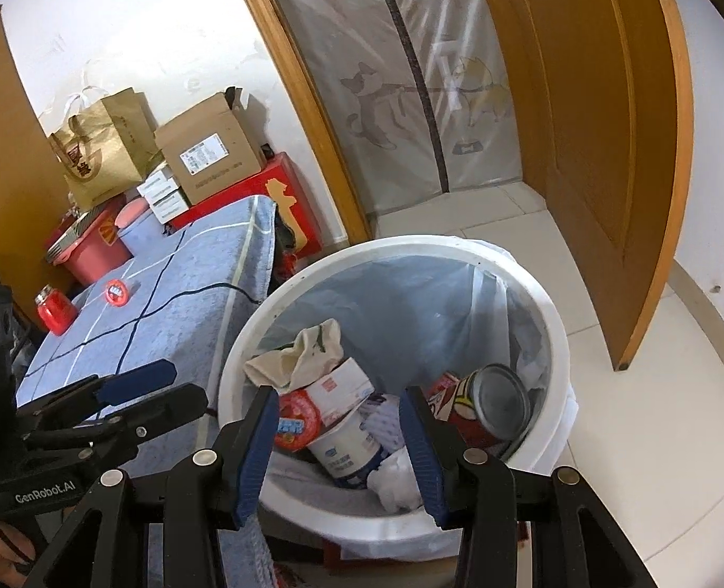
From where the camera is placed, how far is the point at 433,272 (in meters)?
0.289

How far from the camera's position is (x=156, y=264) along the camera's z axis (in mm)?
491

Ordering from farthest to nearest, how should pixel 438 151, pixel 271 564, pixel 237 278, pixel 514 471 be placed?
pixel 438 151 → pixel 237 278 → pixel 271 564 → pixel 514 471

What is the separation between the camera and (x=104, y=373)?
295 millimetres

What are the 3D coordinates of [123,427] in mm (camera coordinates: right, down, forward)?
(-101, 56, 102)

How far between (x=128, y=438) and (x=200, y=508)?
84 mm

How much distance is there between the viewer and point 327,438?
22.9cm

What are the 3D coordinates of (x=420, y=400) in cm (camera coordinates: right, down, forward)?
(2.0, 3.6, 10.6)

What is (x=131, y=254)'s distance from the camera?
96.5cm

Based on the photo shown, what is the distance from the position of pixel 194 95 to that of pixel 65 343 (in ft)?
2.748

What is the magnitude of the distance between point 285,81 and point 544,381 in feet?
3.319

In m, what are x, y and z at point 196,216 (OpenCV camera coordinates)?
(-0.503, -0.246, 0.887)

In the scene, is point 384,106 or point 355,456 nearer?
point 355,456

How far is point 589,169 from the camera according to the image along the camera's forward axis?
63.9 centimetres

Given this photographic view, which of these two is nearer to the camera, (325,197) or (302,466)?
(302,466)

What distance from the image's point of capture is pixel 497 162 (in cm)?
131.2

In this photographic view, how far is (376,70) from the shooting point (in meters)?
1.044

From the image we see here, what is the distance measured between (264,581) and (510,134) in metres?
1.585

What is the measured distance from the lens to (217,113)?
0.723 meters

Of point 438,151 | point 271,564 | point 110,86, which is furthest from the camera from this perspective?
point 438,151

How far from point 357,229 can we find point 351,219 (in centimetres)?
4.8

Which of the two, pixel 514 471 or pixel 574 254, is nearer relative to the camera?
pixel 514 471

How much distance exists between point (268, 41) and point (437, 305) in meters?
0.942
